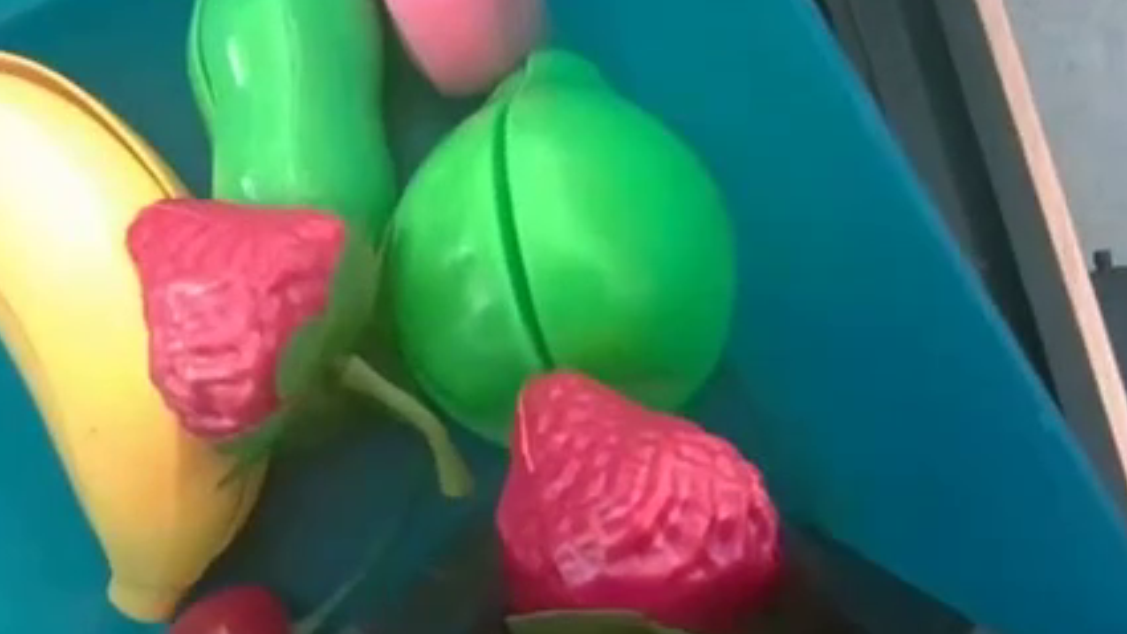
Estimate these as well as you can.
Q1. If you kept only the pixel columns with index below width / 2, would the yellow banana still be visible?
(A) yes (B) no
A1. (A) yes

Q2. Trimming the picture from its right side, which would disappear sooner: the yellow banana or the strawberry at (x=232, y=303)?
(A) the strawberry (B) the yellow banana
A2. (A) the strawberry

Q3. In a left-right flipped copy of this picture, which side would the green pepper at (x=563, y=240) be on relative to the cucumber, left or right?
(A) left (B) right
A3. (A) left

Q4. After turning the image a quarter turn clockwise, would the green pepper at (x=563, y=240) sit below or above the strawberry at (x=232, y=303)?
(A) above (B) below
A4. (B) below

